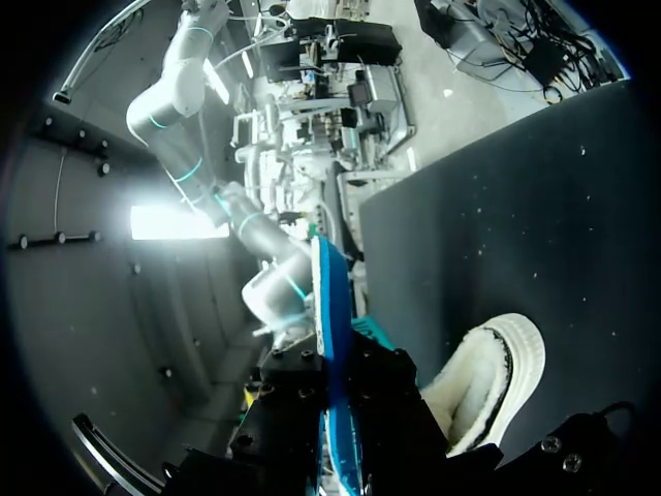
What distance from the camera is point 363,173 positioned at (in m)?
1.313

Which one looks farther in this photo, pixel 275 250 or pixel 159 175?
pixel 159 175

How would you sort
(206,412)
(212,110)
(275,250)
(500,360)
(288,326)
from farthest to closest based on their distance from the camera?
1. (212,110)
2. (206,412)
3. (275,250)
4. (288,326)
5. (500,360)

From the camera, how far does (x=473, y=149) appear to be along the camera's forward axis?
0.166 metres

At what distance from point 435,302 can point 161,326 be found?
3086 mm

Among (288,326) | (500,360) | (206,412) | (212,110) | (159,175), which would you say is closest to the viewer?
(500,360)

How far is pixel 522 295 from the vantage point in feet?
0.430

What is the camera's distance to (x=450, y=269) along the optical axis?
0.245 meters

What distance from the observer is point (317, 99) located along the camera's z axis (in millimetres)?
1645

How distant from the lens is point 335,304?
0.094 m

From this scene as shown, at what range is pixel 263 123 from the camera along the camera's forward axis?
1.575m

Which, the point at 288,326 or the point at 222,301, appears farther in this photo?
the point at 222,301

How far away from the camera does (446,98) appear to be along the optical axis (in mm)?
962

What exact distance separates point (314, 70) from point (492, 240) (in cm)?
222.3

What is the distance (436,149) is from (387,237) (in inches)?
46.01

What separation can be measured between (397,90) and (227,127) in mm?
3930

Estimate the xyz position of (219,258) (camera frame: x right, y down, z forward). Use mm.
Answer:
(-2238, 89, 3742)

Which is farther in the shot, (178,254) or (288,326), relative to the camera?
(178,254)

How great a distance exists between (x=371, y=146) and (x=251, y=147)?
1707 mm

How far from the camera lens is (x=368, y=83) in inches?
54.27

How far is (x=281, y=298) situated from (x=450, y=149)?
1295 mm

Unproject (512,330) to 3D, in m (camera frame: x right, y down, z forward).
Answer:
(0.134, 0.058, 0.119)

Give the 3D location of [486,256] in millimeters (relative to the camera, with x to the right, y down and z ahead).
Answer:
(146, 3, 177)
